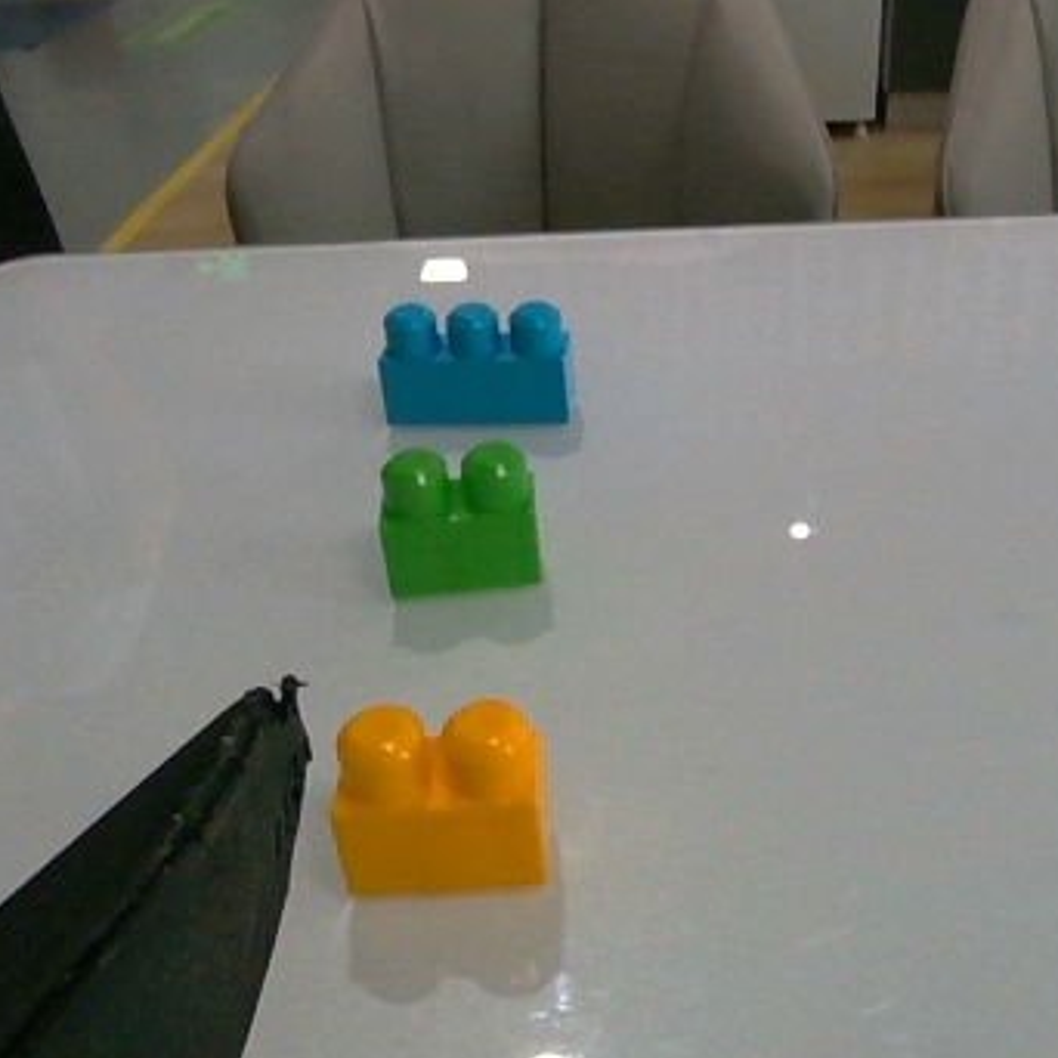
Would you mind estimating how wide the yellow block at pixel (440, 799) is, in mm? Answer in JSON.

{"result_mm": 64}

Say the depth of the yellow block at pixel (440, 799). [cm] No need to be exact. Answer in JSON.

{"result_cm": 37}

